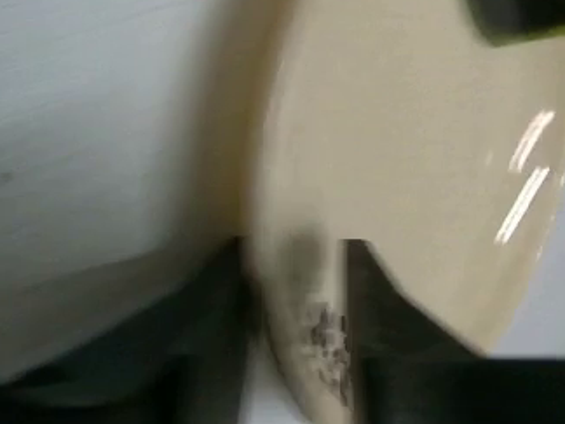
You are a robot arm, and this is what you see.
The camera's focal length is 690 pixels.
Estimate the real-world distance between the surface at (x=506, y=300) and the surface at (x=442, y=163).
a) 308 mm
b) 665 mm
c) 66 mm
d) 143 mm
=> c
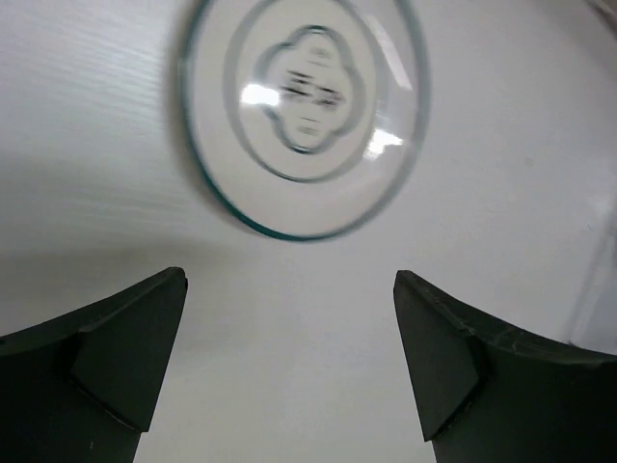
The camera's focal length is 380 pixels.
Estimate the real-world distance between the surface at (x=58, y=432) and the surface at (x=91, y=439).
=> 13 mm
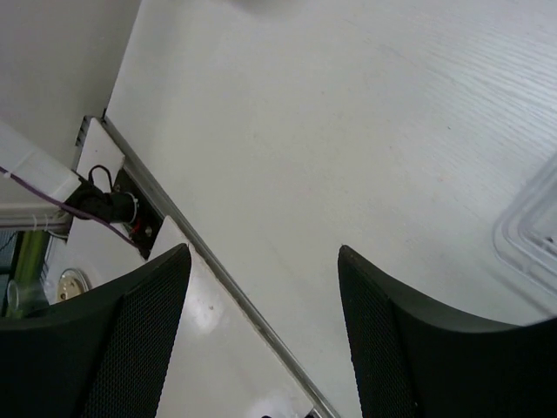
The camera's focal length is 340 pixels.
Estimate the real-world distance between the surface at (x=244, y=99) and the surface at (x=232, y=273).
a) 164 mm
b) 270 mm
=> b
